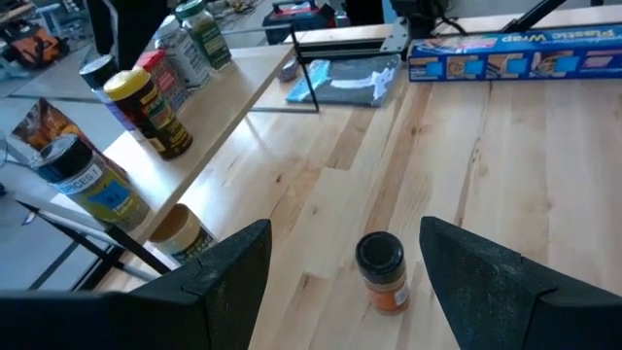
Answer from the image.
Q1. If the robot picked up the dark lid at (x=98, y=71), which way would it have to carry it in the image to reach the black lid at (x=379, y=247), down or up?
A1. Down

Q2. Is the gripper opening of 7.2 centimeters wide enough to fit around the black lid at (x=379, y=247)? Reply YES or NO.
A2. YES

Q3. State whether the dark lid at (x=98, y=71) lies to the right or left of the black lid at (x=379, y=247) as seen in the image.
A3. Left

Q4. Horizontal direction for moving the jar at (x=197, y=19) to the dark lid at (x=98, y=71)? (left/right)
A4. Left

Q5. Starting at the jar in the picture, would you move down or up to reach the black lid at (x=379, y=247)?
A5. Down

